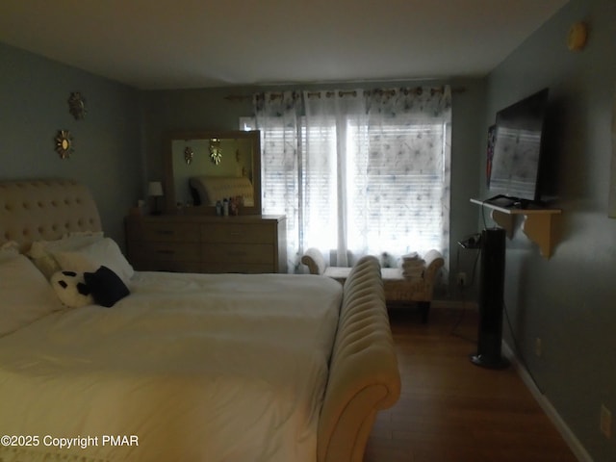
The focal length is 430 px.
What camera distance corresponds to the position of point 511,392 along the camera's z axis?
2893 millimetres

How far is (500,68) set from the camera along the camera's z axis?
12.3 feet

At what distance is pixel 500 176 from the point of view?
304cm

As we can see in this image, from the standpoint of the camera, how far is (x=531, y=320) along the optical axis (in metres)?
2.93

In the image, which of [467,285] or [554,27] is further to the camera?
[467,285]

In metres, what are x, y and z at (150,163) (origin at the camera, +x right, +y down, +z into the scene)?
(-1.76, -0.76, 4.86)

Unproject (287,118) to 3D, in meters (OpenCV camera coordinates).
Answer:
(-0.22, -1.17, 4.51)

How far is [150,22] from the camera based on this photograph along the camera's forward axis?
264cm

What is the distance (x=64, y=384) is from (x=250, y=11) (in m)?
2.09

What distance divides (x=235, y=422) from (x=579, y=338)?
5.97 feet

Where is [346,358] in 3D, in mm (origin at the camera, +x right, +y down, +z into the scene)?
(143, 481, 1636)

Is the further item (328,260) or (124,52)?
(328,260)

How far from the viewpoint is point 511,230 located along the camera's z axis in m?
3.30

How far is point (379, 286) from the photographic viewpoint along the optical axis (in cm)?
251

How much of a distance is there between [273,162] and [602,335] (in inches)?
131

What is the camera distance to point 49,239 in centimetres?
317

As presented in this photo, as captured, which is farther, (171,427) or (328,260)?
(328,260)

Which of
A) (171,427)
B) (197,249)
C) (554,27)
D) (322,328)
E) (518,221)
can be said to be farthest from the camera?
(197,249)

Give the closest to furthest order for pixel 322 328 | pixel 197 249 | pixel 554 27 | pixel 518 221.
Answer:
pixel 322 328 < pixel 554 27 < pixel 518 221 < pixel 197 249

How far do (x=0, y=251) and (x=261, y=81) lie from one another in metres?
2.76

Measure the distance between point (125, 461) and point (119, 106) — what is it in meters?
3.73

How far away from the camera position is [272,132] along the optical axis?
4.56m

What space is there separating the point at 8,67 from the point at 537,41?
3620 millimetres
